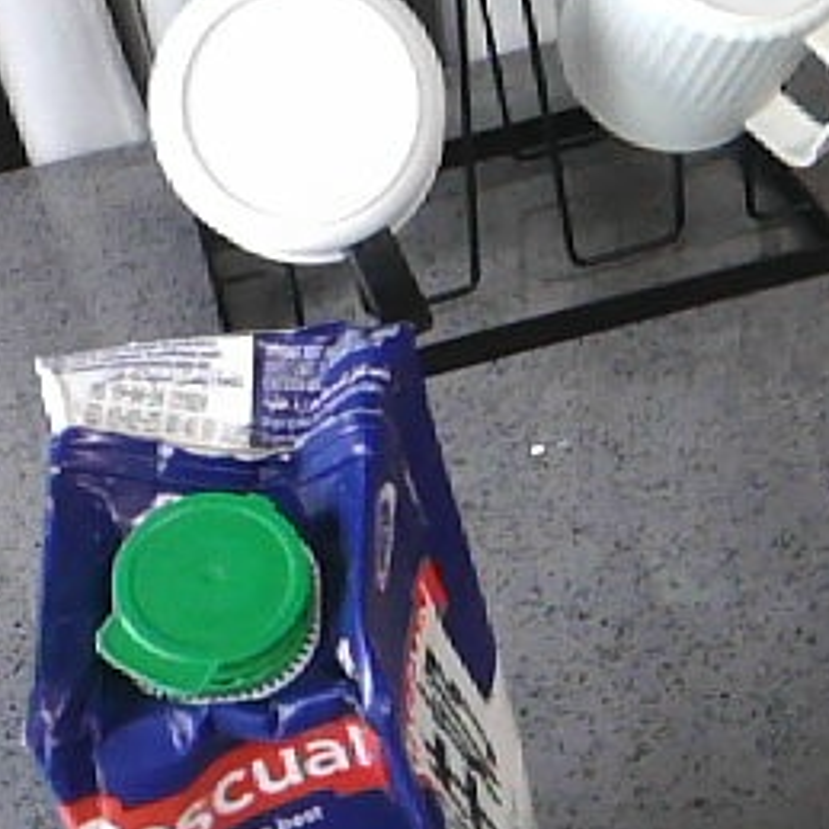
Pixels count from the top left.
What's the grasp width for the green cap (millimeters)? 31
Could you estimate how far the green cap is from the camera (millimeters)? 243
